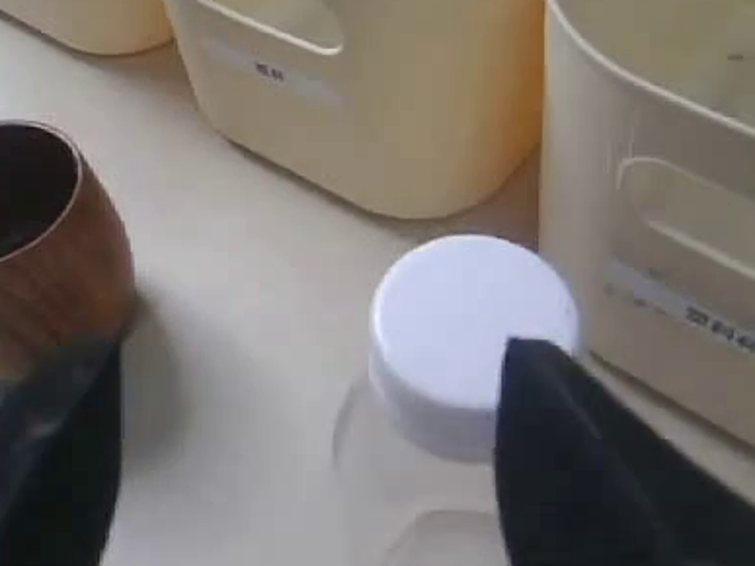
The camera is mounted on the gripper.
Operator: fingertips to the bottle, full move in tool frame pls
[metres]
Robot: Move the gripper 0.018m to the right, 0.038m down and 0.046m forward.
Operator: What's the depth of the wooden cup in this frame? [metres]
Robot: 0.363m or so.
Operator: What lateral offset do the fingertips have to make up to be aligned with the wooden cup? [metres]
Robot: Estimate: 0.116m to the left.
